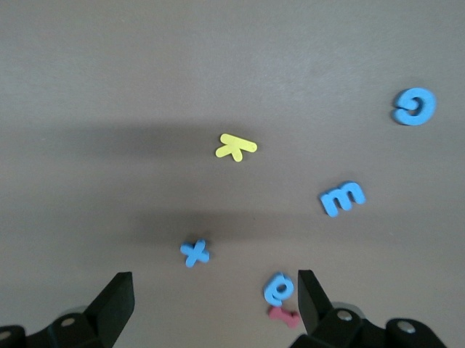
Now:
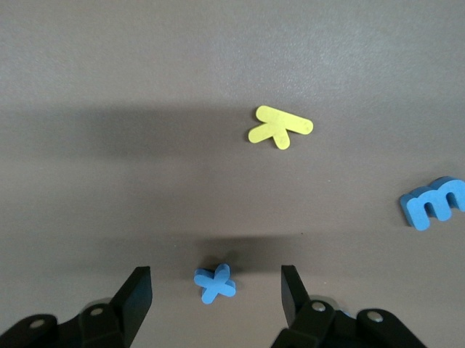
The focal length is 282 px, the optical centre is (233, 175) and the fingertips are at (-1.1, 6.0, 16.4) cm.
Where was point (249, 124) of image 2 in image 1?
[216, 144]
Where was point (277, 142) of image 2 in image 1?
[234, 157]
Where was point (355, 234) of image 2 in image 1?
[290, 219]
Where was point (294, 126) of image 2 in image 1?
[245, 147]
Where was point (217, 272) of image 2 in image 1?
[196, 245]
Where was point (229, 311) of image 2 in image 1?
[205, 273]
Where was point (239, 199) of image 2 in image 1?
[210, 194]
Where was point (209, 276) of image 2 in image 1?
[191, 247]
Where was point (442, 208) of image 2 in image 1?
[344, 201]
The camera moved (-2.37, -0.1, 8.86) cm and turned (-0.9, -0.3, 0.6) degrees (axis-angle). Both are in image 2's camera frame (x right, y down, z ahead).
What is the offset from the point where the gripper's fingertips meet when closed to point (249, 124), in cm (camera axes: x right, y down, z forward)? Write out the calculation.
In image 1: (216, 144)
Lens distortion: small
Corrected for the turn = (216, 144) rotated by (0.9, 0.3, -0.6) degrees = (217, 140)
Shift in x = 217 - 249 = -32 px
Pixels from centre = 217 - 233 = -16 px
Depth = (focal length × move right - pixels from centre × move ahead) / shift = (282 × (-2.37) - (-16) × 8.86) / (-32) = (-668.34 - (-141.76)) / (-32) = -526.58 / (-32) = 16.5 cm
Right of the camera = (x - centre x) × depth / focal length = (249 - 233) × 16.5 / 282 = 0.9 cm
Down from the camera = (y - centre y) × depth / focal length = (124 - 175) × 16.5 / 282 = -3.0 cm
From the fingertips = (right, down, depth) - fingertips = (0.9, -3.0, 16.5) - (-1.1, 6.0, 16.4) = (2.0, -9.0, 0.1) cm
Between the fingers? no
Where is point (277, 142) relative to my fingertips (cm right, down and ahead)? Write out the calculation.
In image 1: (234, 157)
Lens distortion: small
Corrected for the turn = (234, 157) rotated by (0.9, 0.3, -0.6) degrees = (235, 153)
Shift in x = 235 - 277 = -42 px
Pixels from centre = 235 - 233 = 2 px
Depth = (focal length × move right - pixels from centre × move ahead) / shift = (282 × (-2.37) - 2 × 8.86) / (-42) = (-668.34 - 17.72) / (-42) = -686.06 / (-42) = 16.3 cm
Right of the camera = (x - centre x) × depth / focal length = (277 - 233) × 16.3 / 282 = 2.5 cm
Down from the camera = (y - centre y) × depth / focal length = (142 - 175) × 16.3 / 282 = -1.9 cm
From the fingertips = (right, down, depth) - fingertips = (2.5, -1.9, 16.3) - (-1.1, 6.0, 16.4) = (3.6, -7.9, -0.1) cm
Between the fingers? no
